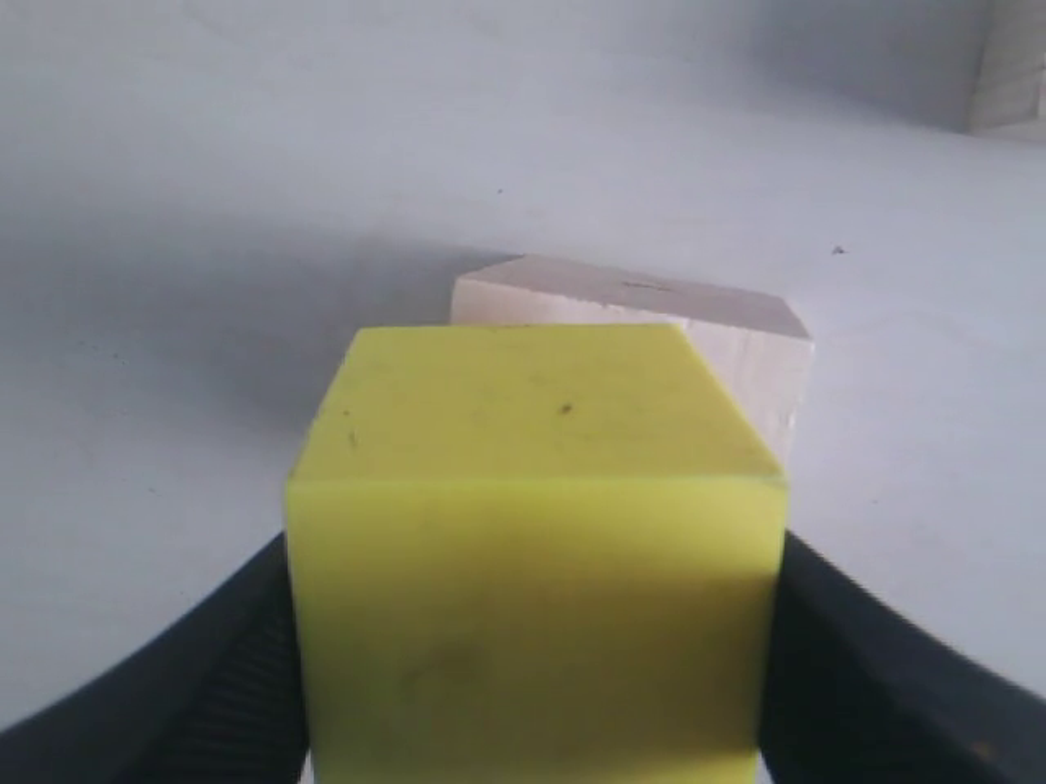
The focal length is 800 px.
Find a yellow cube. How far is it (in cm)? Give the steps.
Pixel: (535, 513)
Edge pixels: (290, 554), (780, 554)
Apparent size = 780 - 290 = 490 px
Real size ≈ 5.5 cm
Distance from the camera = focal length × real size / apparent size = 800 × 5.5 / 490 = 9.0 cm
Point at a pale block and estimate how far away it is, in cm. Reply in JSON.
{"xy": [746, 334], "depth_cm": 17.2}
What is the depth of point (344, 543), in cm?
8.9
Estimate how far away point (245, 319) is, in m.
0.289
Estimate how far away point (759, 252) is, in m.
0.244
